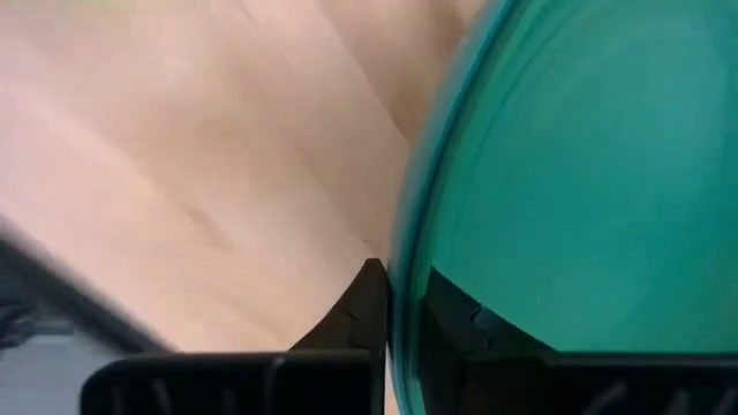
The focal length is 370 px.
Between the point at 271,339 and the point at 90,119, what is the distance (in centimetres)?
12.4

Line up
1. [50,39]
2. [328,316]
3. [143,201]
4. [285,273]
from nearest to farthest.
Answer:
[328,316] < [50,39] < [143,201] < [285,273]

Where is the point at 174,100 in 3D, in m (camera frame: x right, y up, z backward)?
(-0.074, 0.042, -0.143)

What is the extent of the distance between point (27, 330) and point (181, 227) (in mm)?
76

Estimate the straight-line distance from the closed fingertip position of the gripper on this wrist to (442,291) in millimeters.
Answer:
27

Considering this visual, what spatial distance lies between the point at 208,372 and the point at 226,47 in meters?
0.14

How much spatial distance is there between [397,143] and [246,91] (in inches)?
2.74

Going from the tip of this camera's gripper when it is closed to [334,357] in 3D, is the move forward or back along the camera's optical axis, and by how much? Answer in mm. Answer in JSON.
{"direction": "back", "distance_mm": 74}

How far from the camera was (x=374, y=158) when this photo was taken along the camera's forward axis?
0.17 m

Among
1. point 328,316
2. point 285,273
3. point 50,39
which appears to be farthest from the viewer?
point 285,273

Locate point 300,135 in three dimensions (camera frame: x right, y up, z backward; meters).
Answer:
(-0.029, 0.032, -0.161)

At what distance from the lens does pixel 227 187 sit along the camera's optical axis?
0.16 m

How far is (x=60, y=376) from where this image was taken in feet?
0.54

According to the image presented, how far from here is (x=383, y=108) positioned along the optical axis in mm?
168

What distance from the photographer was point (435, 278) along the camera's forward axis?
90mm

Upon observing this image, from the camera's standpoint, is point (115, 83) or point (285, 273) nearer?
point (115, 83)

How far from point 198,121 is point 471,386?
0.14 m

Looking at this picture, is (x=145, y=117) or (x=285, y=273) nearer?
(x=145, y=117)

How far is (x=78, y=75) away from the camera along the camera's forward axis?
0.13 metres

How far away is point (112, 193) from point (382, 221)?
116 mm

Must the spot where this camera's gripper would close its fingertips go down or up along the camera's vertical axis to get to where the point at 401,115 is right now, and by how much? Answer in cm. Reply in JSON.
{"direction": "up", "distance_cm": 6.2}

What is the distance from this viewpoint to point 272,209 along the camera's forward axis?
168mm

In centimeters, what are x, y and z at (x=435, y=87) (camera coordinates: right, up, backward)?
(3.2, 5.7, -17.1)

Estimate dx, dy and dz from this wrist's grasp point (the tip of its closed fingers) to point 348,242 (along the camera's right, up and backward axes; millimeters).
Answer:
(-19, 2, -75)

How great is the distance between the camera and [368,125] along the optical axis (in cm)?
16.8

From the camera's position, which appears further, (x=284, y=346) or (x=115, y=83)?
(x=284, y=346)

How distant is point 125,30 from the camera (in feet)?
0.43
